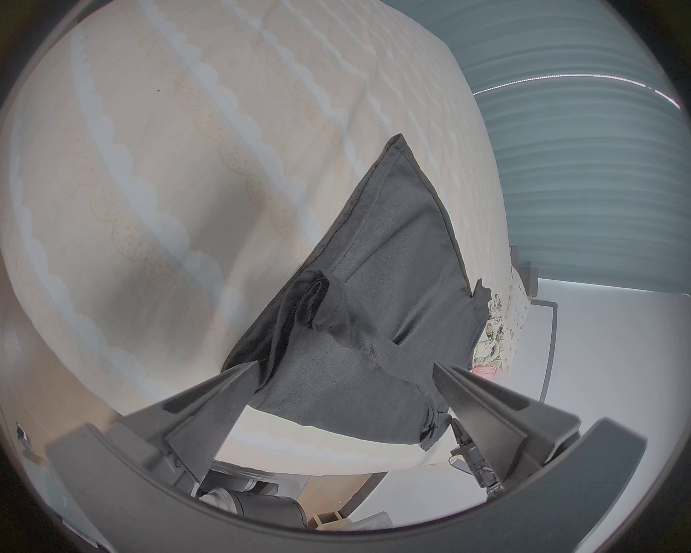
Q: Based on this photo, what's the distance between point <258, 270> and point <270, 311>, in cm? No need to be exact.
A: ~3 centimeters
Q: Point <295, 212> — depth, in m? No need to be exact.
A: ~0.13 meters
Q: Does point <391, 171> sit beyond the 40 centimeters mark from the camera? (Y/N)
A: N
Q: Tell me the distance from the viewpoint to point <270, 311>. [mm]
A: ~117 millimeters
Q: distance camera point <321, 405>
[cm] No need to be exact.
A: ~15 centimeters
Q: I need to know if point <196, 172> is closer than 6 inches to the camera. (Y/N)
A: Y
